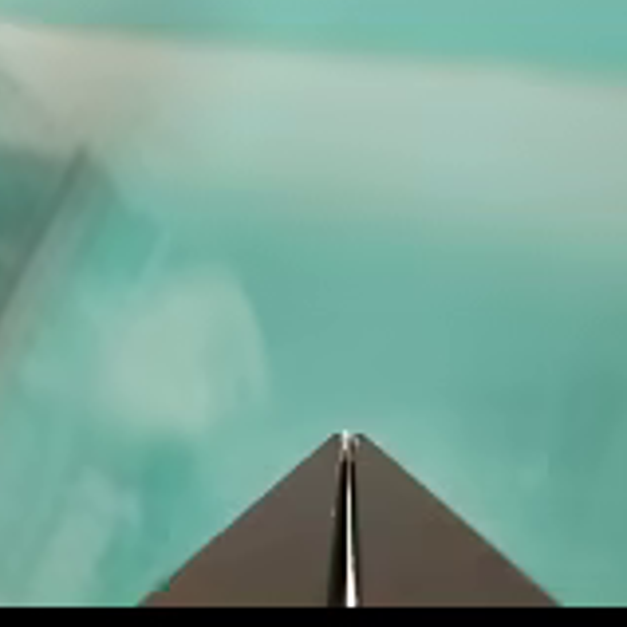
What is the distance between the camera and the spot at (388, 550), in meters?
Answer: 0.123
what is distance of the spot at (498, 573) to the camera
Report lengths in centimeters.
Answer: 11.5
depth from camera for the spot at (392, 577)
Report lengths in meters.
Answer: 0.117
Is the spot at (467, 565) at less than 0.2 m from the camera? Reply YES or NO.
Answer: YES.
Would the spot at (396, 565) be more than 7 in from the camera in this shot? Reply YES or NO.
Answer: NO.
